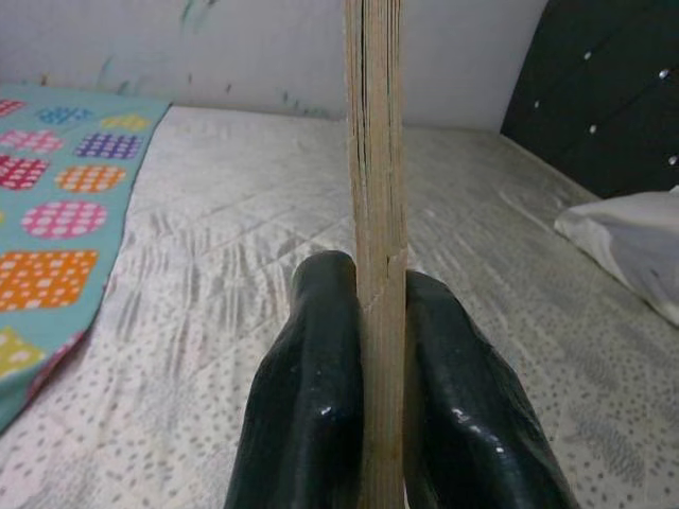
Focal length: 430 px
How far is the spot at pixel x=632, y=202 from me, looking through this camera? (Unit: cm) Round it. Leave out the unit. 93
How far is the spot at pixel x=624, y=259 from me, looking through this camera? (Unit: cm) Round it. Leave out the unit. 87
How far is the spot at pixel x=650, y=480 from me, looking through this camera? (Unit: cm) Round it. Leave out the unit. 50
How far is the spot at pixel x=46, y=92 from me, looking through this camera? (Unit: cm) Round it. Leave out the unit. 122
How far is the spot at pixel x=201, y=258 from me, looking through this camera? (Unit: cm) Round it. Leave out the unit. 72
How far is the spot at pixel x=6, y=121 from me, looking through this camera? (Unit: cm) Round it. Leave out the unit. 103
